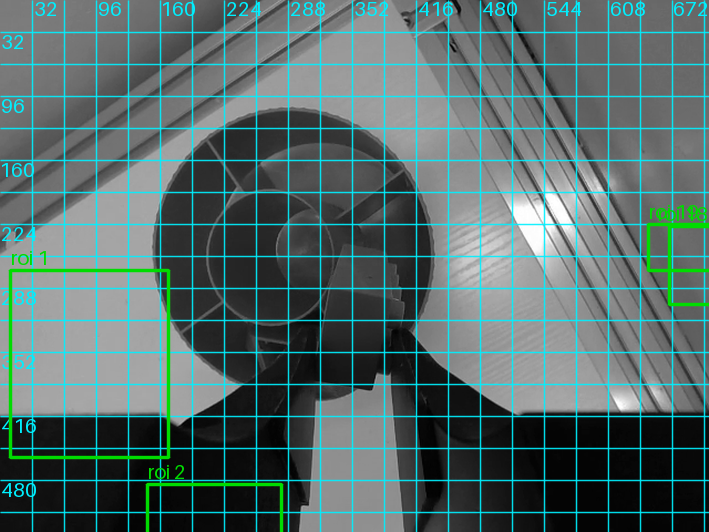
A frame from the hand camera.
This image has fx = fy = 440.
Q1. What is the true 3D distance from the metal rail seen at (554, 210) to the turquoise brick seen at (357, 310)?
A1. 0.234 m

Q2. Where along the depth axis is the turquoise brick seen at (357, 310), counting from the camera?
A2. 0.127 m

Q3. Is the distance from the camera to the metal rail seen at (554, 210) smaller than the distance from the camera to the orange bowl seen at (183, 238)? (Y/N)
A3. N

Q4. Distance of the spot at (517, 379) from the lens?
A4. 0.301 m

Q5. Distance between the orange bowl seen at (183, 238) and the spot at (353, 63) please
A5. 0.168 m

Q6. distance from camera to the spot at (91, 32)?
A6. 0.296 m

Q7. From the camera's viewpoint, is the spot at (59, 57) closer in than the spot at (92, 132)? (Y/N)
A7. Y

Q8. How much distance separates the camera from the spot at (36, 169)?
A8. 0.364 m

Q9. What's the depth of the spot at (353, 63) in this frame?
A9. 0.303 m

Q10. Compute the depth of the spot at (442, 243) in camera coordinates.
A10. 0.302 m

